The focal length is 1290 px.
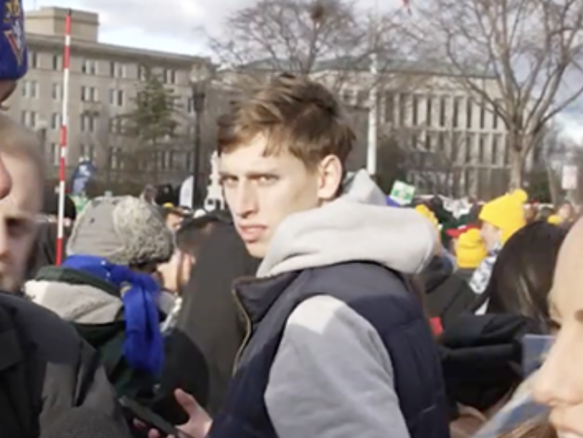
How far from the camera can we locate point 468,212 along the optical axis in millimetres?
28674

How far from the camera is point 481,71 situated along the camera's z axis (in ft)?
106

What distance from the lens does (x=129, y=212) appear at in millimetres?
5740

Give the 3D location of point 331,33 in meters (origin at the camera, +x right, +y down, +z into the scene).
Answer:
(1.18, -5.67, 40.05)

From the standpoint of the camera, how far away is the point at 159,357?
17.7 ft

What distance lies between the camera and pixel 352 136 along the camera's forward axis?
14.7 ft

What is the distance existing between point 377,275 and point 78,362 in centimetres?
180

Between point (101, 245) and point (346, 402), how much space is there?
2550 mm

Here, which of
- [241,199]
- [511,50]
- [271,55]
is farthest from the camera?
[271,55]

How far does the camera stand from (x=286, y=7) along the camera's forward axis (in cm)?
4068

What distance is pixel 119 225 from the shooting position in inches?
225

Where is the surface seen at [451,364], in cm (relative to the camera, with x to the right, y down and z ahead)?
(57, 52, 466)

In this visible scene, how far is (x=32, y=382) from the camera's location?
73.5 inches

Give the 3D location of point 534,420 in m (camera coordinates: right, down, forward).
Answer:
(0.46, 0.38, 2.48)

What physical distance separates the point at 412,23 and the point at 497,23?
258 cm

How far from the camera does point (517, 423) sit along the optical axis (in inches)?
104

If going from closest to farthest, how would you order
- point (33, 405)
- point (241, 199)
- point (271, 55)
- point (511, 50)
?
point (33, 405) → point (241, 199) → point (511, 50) → point (271, 55)

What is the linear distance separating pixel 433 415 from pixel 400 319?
0.30 metres

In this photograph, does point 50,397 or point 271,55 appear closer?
point 50,397

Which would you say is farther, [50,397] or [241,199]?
[241,199]

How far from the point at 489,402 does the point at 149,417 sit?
8.72 feet

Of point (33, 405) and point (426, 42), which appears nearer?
point (33, 405)

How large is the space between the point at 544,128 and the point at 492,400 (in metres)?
30.7
